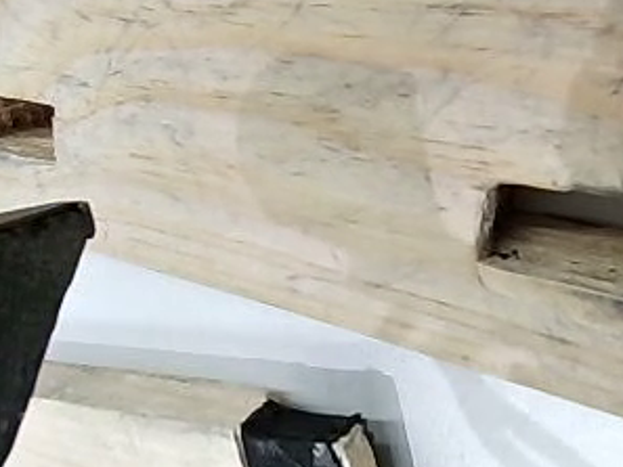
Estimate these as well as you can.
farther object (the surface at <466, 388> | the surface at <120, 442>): The surface at <120, 442>
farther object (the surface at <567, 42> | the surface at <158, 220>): The surface at <158, 220>
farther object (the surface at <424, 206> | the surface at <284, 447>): The surface at <284, 447>
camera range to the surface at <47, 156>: 14.5cm
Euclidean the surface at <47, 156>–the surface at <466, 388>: 10.2cm
